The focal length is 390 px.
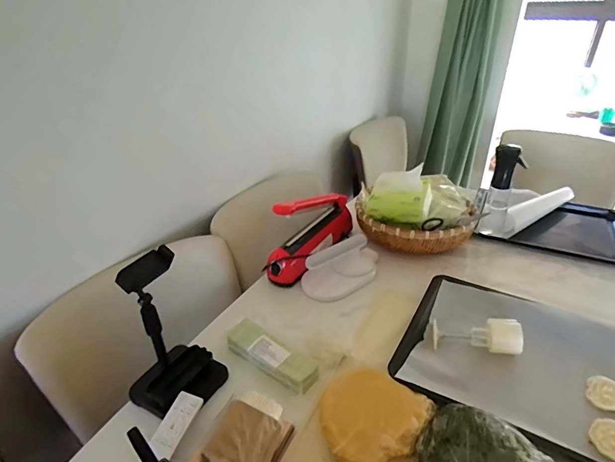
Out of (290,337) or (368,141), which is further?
(368,141)

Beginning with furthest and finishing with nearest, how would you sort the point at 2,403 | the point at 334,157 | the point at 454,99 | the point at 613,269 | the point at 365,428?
the point at 454,99, the point at 334,157, the point at 613,269, the point at 2,403, the point at 365,428

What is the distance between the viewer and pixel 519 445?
1.588ft

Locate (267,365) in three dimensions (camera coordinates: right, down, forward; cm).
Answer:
(-6.7, 22.6, 65.3)

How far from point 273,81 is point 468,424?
3.562ft

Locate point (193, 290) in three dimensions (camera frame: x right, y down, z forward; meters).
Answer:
(-0.253, 0.132, 0.863)

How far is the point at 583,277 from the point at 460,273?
27.6 centimetres

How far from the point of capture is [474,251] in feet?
3.25

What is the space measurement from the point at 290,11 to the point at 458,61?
0.88 metres

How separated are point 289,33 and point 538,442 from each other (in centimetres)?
119.9

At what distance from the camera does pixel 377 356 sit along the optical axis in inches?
26.46

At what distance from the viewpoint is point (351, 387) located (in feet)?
2.00

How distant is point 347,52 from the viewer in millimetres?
1425

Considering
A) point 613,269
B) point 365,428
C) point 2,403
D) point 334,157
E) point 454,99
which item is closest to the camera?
point 365,428

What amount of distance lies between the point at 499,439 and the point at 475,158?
5.334 feet

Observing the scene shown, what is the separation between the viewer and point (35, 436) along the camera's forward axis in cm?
75.4

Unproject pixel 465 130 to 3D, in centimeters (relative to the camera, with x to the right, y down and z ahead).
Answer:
(74.5, -47.4, 182.2)

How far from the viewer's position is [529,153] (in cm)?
157.7

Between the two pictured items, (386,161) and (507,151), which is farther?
(386,161)

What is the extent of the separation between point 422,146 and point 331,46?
78.1 cm

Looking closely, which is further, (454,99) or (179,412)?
(454,99)

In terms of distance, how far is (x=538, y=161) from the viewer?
1.56 meters

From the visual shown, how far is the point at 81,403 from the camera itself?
724 mm
